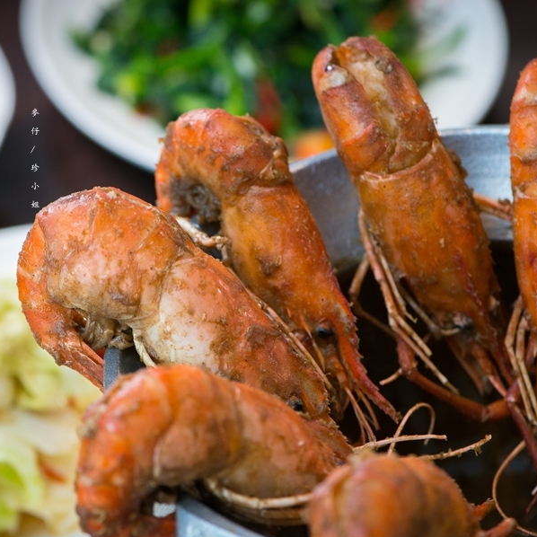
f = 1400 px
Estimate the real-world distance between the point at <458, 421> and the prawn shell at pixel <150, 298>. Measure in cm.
9.2

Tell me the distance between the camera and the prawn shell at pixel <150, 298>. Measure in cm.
31.6

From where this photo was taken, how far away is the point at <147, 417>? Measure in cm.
26.8

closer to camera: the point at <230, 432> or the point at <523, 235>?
point at <230, 432>

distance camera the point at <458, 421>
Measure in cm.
35.7

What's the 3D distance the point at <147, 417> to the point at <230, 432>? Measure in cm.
1.8

